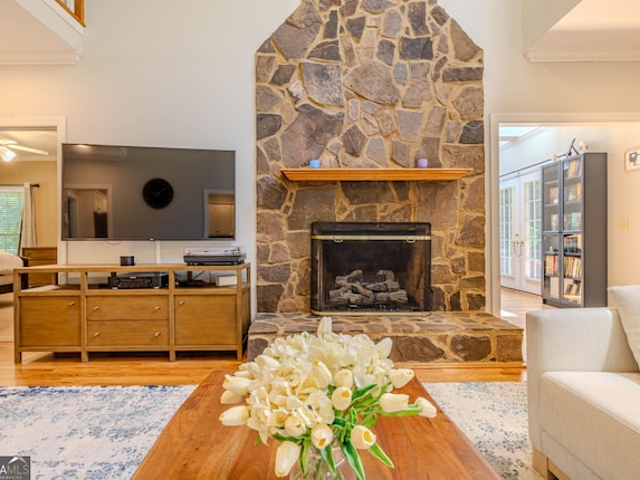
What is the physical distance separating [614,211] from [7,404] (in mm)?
5420

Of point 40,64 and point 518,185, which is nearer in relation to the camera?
point 40,64

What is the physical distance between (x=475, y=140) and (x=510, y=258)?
4.24 m

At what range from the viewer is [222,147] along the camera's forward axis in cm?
346

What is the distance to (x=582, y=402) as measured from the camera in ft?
4.25

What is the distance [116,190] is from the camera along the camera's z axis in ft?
10.5

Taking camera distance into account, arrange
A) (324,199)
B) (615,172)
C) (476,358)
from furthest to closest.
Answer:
(615,172) → (324,199) → (476,358)

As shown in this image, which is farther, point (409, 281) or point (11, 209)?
point (11, 209)

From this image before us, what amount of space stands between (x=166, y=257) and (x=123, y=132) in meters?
1.12

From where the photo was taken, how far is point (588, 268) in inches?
177

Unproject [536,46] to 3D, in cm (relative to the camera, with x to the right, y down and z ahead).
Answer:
(182, -163, 345)

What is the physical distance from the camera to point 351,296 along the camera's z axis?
351 cm

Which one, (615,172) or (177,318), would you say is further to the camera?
(615,172)

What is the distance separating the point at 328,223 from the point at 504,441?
2.08 m

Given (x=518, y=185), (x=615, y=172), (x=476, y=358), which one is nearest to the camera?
(x=476, y=358)

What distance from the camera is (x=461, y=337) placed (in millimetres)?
2957

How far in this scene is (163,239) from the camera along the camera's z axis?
326 cm

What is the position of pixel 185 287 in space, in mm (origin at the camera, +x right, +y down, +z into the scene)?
(-1033, 366, 3140)

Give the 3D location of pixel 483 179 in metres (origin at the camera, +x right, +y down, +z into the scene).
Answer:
(1.41, -0.53, 3.55)

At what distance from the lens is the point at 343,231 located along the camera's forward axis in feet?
11.3

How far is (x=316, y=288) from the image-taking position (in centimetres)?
344

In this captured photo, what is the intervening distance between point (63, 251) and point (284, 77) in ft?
7.76

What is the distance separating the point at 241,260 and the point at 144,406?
1300 mm
